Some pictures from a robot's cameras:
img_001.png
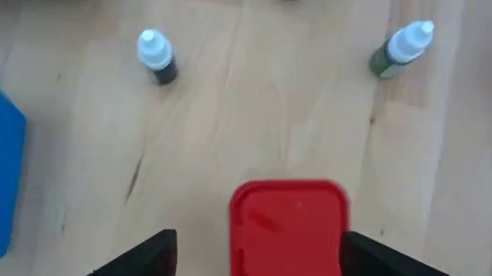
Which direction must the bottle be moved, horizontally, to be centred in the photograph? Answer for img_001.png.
Left
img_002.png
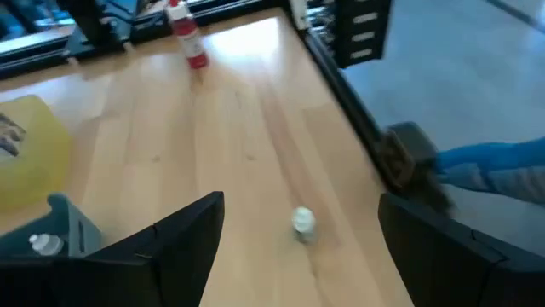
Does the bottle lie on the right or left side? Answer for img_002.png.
Left
